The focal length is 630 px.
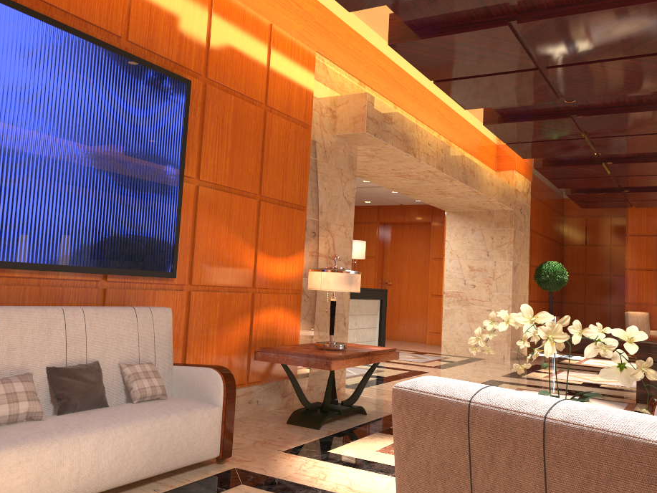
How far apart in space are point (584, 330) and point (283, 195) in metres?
3.66

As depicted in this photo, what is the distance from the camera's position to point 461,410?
1156 mm

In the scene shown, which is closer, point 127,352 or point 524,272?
point 127,352

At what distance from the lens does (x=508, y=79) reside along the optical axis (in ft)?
20.6

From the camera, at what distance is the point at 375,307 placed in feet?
37.0

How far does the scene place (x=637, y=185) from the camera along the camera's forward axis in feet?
38.1

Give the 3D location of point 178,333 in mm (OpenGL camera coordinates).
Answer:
(-1093, -634, -4636)

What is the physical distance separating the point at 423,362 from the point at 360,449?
606cm

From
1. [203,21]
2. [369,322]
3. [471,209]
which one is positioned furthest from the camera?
[471,209]

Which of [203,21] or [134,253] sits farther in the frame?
[203,21]

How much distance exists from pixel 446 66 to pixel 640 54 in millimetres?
1652

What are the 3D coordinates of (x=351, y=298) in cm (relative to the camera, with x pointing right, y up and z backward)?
(37, -84, -1030)

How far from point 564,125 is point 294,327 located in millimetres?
4356

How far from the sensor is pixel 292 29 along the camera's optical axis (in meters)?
5.92

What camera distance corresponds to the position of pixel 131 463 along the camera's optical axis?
129 inches

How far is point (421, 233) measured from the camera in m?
14.5

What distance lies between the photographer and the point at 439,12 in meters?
5.07

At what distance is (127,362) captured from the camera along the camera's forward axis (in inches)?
150

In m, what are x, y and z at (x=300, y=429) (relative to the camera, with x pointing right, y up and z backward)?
(-0.22, -1.44, -5.06)

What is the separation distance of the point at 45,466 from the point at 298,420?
2.61 metres

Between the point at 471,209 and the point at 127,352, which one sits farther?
the point at 471,209

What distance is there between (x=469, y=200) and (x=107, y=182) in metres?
7.94

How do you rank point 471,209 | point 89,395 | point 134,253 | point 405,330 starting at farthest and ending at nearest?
point 405,330 → point 471,209 → point 134,253 → point 89,395
